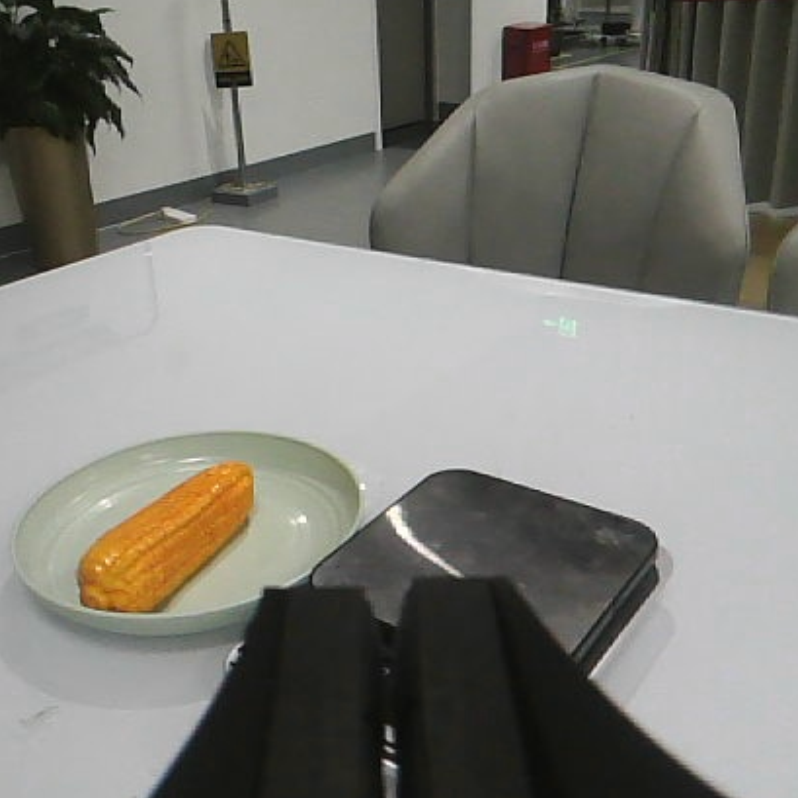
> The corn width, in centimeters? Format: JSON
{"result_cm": 4.4}
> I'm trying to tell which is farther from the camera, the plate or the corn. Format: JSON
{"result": "plate"}
